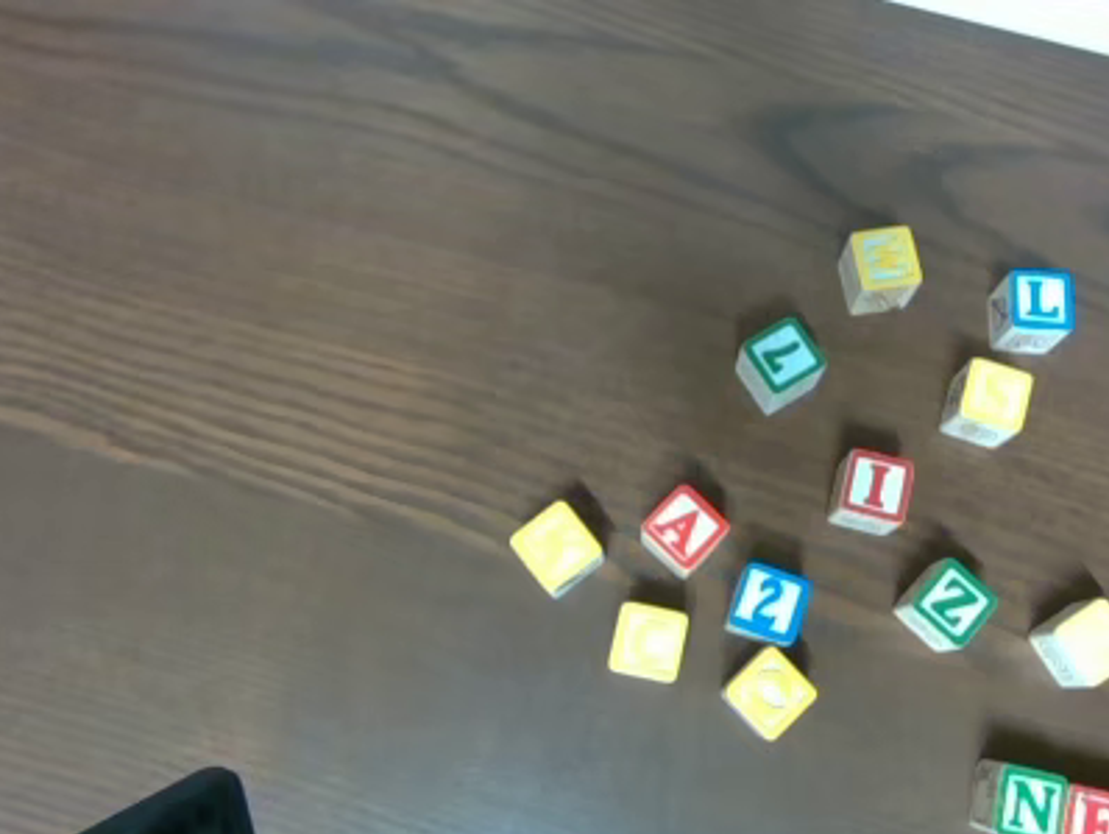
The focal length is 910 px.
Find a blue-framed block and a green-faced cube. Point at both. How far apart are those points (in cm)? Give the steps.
Blue-framed block: at (770, 601), depth ≈ 39.8 cm
Green-faced cube: at (943, 612), depth ≈ 40.0 cm
Difference across the image ≈ 7.7 cm
Depth difference = 40.0 - 39.8 = 0.2 cm
Straight-line distance = sqrt(difference across the image^2 + depth difference^2) = sqrt(7.7^2 + 0.2^2) = 7.7 cm
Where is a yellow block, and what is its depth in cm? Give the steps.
Location: (770, 693)
Opposite edges: (745, 717), (795, 668)
Apparent size = sqrt((795 - 745)^2 + (717 - 668)^2) = 70 px
True size ≈ 3.0 cm
Depth = focal length * true size / apparent size = 910 * 3.0 / 70 = 39.0 cm
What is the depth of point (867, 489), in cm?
41.1
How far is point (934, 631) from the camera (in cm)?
40.2
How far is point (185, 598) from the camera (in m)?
0.416
